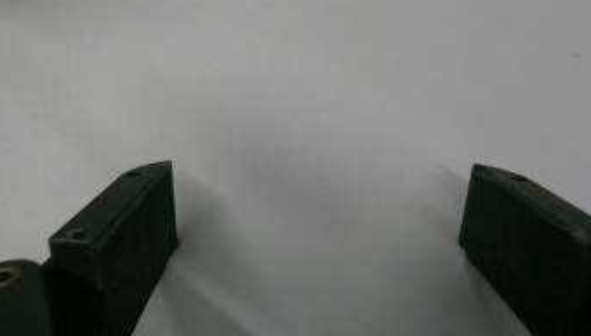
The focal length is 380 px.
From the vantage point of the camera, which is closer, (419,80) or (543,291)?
(543,291)

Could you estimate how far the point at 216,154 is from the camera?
0.12m

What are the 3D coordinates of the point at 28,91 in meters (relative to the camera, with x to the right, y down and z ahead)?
(-0.090, -0.026, 0.122)

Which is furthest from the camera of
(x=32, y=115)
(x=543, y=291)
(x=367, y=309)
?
(x=32, y=115)

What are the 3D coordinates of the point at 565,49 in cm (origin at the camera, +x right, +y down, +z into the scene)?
(9.8, -4.3, 13.9)

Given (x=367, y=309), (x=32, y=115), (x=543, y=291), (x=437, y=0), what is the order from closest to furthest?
(x=543, y=291) < (x=367, y=309) < (x=32, y=115) < (x=437, y=0)

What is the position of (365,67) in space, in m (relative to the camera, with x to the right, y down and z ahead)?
(0.025, -0.035, 0.132)

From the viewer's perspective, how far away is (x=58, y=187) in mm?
108

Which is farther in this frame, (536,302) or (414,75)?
(414,75)

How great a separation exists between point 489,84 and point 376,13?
49 mm

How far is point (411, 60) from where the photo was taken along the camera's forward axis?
13.4 cm

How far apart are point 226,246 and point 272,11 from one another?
91mm

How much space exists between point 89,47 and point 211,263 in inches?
3.60

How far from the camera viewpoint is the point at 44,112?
119 millimetres

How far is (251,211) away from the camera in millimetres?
107

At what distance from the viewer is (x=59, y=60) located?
0.421 ft

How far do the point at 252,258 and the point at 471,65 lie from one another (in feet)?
0.33

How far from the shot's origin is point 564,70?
5.30 inches

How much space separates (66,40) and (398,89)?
0.12 m

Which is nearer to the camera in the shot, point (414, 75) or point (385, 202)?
point (385, 202)

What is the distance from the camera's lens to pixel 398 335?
95mm

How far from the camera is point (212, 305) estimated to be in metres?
0.10

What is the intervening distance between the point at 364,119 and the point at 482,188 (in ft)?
0.17
